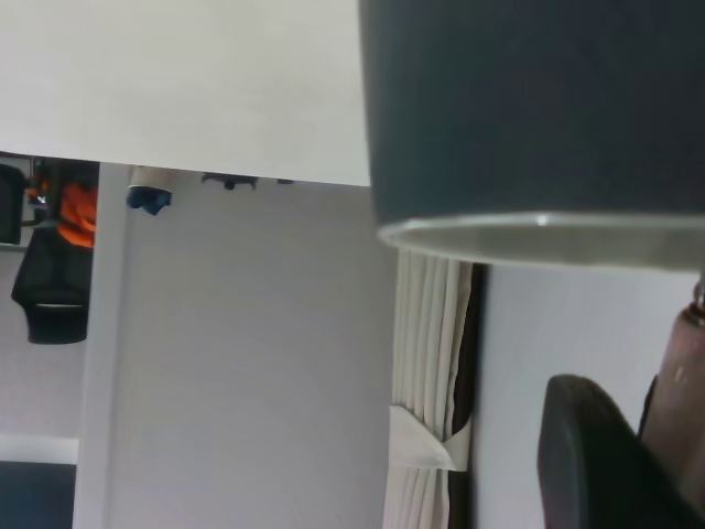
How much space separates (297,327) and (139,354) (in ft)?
1.140

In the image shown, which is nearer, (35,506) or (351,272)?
(351,272)

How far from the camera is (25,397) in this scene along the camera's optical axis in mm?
3974

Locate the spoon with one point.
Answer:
[685, 369]

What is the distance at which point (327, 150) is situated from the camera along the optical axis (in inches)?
19.10

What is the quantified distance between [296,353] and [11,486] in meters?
3.204

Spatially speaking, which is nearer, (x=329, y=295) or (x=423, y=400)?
(x=423, y=400)

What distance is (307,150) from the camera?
49.1 centimetres

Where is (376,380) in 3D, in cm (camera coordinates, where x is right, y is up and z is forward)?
(3.7, -24.3, 151.7)

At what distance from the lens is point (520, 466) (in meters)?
0.992

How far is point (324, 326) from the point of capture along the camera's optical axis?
151.8 centimetres

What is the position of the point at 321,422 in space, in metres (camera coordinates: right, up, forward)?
(-0.086, -0.333, 1.499)

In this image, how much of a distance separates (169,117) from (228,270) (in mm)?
1105

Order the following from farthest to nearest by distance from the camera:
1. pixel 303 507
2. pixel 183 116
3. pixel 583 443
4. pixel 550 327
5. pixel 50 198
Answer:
pixel 50 198, pixel 303 507, pixel 550 327, pixel 183 116, pixel 583 443

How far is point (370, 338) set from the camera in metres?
1.524

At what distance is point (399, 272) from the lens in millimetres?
1391

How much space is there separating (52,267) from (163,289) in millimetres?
2758

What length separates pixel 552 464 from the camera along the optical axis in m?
0.121
